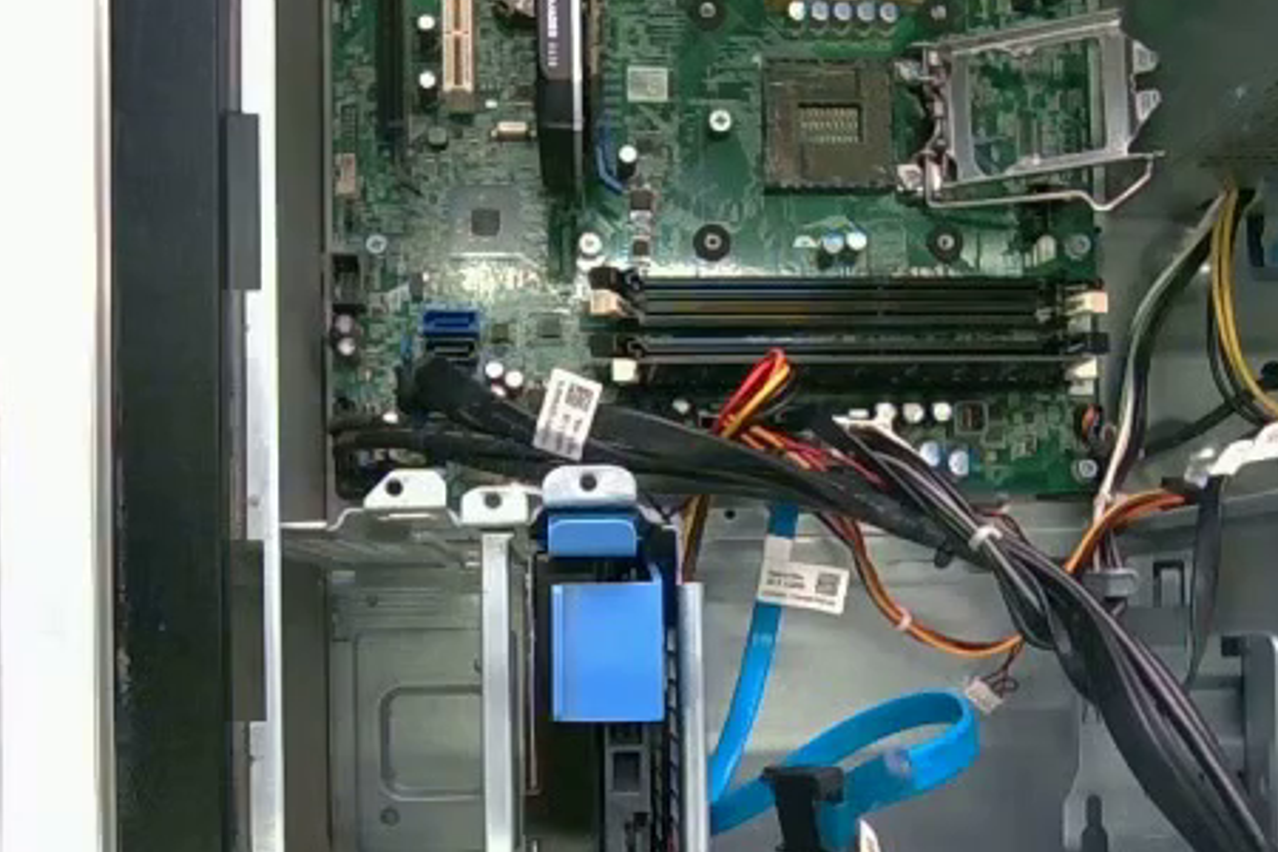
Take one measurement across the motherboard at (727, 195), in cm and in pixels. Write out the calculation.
Real size ~ 24.0 cm
Endpoints: (335, 192), (1090, 199)
Size in pixels = sqrt((1090 - 335)**2 + (199 - 192)**2) = 755 px
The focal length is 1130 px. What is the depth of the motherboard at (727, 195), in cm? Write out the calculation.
Depth = focal length * real size / size in pixels = 1130 * 24.0 / 755 = 35.9 cm
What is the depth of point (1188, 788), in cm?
24.9
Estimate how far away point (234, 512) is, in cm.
19.7
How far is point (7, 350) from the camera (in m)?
0.37
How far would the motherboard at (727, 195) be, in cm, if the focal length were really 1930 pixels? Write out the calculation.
Depth = focal length * real size / size in pixels = 1930 * 24.0 / 755 = 61.4 cm
